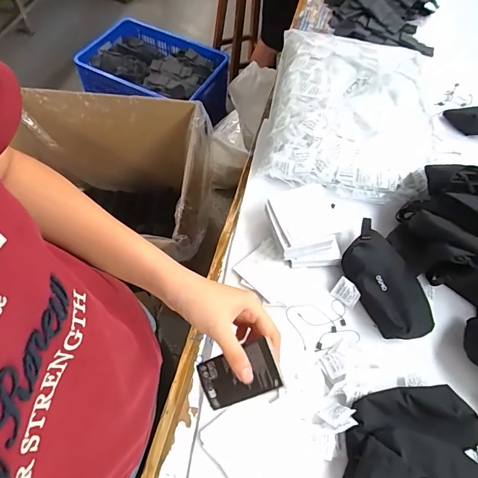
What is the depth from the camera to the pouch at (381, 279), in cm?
59.8
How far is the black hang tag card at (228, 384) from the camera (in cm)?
35.2
